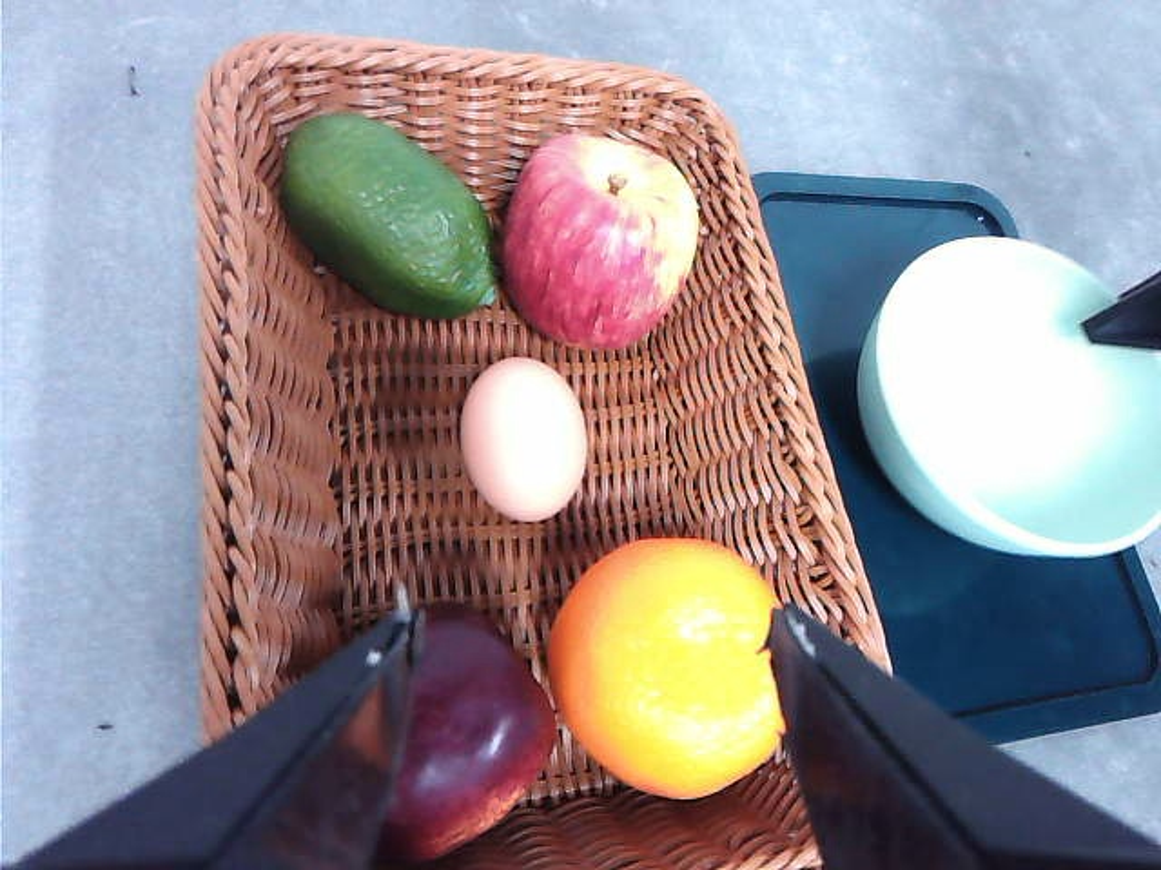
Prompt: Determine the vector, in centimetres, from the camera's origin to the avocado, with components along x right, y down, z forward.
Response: (-7.7, -7.7, 27.7)

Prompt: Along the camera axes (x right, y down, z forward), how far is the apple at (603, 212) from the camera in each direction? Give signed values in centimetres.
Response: (0.0, -7.4, 27.6)

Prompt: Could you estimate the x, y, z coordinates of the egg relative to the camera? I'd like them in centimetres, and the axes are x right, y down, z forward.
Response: (-2.8, -0.4, 27.5)

